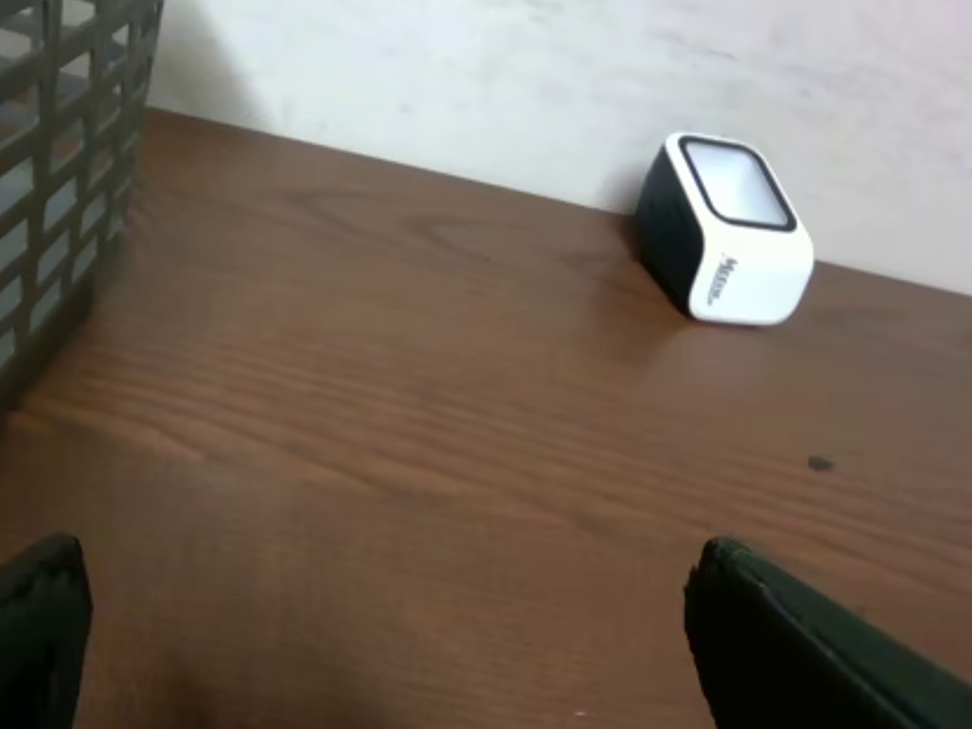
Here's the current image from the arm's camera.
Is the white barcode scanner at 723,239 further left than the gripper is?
no

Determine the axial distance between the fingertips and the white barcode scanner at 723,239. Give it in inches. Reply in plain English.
The gripper's remaining advance to be level with the white barcode scanner at 723,239 is 15.0 inches.

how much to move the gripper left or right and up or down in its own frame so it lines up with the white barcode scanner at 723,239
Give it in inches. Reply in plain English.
The in-plane displacement from the gripper axis to the white barcode scanner at 723,239 amounts to 8.4 inches right and 3.9 inches down.

